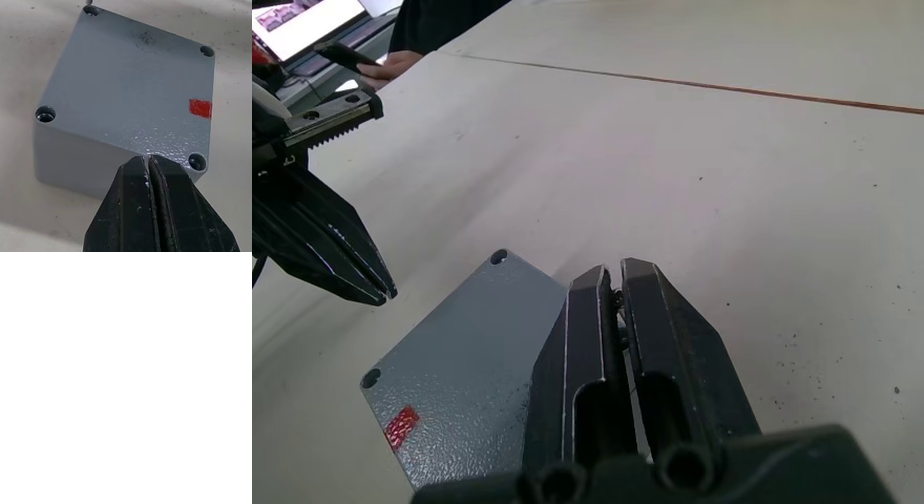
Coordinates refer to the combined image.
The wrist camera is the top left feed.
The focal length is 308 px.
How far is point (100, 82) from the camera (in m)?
0.131
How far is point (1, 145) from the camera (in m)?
0.159
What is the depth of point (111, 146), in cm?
11.8
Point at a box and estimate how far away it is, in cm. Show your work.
Location: (72, 168)
Edges: (47, 86), (208, 143)
Size in pixels = sqrt((208 - 47)^2 + (143 - 86)^2) = 171 px
True size: about 6.9 cm
Depth = focal length * true size / size in pixels = 308 * 6.9 / 171 = 12.4 cm
